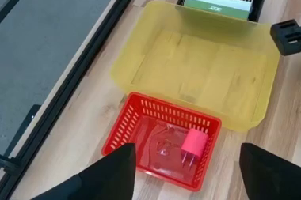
Kindly provide the distance between the red basket located at column 164, row 140 and the small red block located at column 192, row 147.
=> 5.9 centimeters
Give me the width of the small red block located at column 192, row 147, please.
=> 3.2 centimeters
